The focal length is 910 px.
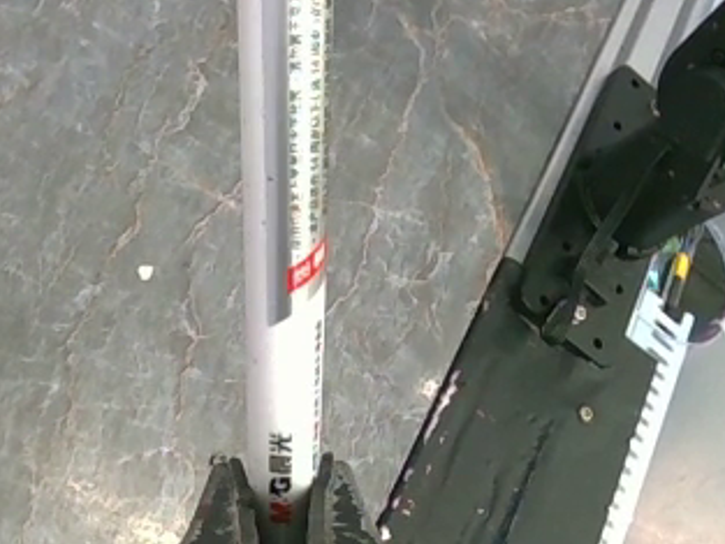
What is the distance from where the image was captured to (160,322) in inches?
15.40

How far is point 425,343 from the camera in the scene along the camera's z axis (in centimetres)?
45.7

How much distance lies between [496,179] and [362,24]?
11.2 cm

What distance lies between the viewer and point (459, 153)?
20.15 inches

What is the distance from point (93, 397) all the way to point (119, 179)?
0.101 meters

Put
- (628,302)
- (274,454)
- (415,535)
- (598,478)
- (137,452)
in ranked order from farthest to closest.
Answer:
(628,302), (598,478), (415,535), (137,452), (274,454)

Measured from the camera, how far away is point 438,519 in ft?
1.394

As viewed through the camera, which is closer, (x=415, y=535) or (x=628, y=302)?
(x=415, y=535)

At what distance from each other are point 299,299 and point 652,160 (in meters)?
0.403

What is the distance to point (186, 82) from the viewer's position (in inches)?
17.34

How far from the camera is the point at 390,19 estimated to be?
0.521 metres

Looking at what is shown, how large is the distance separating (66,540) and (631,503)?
298 mm

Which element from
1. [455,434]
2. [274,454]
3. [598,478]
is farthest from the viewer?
[598,478]

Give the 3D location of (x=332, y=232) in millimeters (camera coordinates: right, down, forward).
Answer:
(-15, -19, 452)

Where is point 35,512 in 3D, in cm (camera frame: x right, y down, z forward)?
(-12.7, 9.3, 33.8)

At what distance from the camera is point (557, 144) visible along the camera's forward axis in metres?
0.554

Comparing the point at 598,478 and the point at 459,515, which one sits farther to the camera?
the point at 598,478

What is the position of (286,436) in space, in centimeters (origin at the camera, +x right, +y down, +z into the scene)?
(-1.0, 2.2, 12.0)

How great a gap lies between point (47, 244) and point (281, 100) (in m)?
0.300

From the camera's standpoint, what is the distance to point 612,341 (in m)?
0.509

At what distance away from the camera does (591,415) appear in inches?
19.30

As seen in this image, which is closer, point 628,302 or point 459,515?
point 459,515

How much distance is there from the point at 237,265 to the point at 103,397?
90 millimetres
